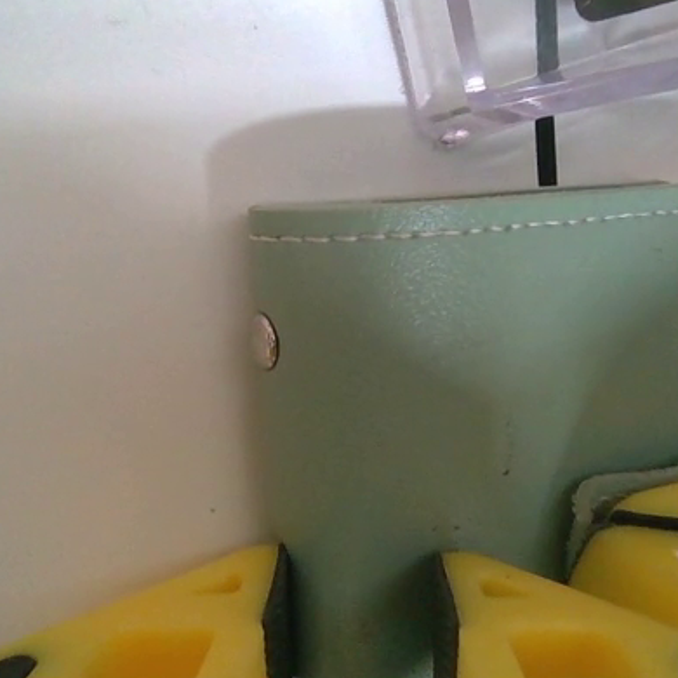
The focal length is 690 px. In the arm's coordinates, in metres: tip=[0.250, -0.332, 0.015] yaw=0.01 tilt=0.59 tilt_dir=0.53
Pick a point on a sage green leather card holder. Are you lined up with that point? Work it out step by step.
Sage green leather card holder: pixel (482, 353)
Spot straight below the gripper: (363, 582)
Error right in the image ~ 0.010 m
Error up in the image ~ 0.033 m
Image right, in the arm's axes = (cos(yaw), sin(yaw)) = (cos(0.01), sin(0.01)) = (1.000, 0.010)
Image up, in the arm's axes = (-sin(yaw), cos(yaw)) = (-0.010, 1.000)
Move = error right * image right + error up * image up = 0.010 * (1.000, 0.010) + 0.033 * (-0.010, 1.000) = (0.010, 0.033) m
Goal = tip + move = (0.250, -0.332) + (0.010, 0.033) = (0.260, -0.299) m
Length of the move = sqrt(0.010**2 + 0.033**2) = 0.034 m
Lined up (within 0.02 m)? 0.034 >= 0.02, so no
